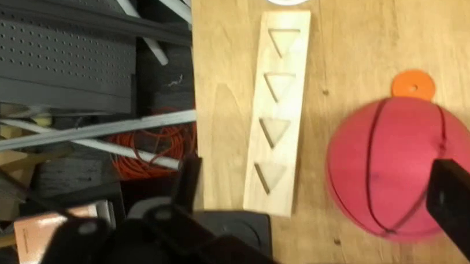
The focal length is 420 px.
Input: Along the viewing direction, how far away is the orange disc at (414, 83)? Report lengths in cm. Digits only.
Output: 39.7
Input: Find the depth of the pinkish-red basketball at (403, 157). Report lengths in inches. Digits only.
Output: 14.4
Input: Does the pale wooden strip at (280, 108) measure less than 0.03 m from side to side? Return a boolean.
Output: false
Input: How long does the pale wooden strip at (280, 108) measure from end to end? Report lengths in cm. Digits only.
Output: 21.0
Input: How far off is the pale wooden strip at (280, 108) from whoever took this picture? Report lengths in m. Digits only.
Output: 0.439
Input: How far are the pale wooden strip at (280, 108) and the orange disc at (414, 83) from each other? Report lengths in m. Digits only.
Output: 0.130
